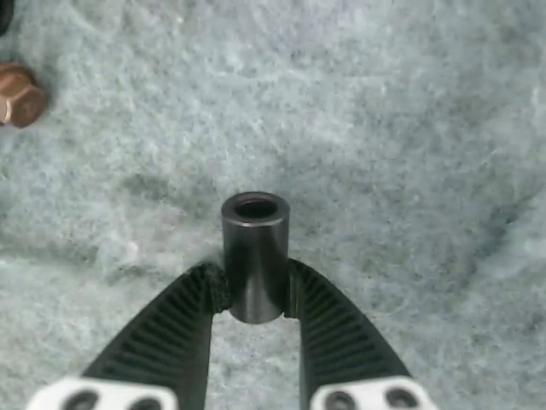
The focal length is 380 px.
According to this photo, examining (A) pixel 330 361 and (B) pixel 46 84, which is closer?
(A) pixel 330 361

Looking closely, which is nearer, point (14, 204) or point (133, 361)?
point (133, 361)

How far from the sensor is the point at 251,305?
11.5cm

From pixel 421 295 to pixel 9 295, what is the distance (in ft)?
0.48

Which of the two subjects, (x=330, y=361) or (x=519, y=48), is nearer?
(x=330, y=361)

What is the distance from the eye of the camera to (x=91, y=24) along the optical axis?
123mm

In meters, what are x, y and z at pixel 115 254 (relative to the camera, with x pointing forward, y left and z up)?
(0.135, 0.058, -0.017)

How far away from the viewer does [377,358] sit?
0.08m

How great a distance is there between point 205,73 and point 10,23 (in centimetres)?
6.5

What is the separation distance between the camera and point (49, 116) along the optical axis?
12.8cm

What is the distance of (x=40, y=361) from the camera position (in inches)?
5.56

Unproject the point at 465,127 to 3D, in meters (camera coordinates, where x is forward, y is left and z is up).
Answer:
(0.126, -0.060, 0.025)

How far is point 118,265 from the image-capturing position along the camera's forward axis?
135 millimetres

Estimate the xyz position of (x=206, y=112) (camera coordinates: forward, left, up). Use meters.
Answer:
(0.127, 0.025, 0.031)

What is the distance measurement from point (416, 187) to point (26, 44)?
0.14m

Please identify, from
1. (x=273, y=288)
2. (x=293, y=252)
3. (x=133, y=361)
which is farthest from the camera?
(x=293, y=252)

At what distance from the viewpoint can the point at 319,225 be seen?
0.13 meters

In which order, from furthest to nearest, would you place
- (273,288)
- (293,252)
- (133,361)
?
(293,252) > (273,288) > (133,361)

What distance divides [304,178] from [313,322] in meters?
0.05

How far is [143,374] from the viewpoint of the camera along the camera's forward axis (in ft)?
0.27

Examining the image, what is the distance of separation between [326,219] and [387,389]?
0.07 metres

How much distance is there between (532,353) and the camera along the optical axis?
5.40 inches

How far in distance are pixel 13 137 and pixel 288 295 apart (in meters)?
0.11
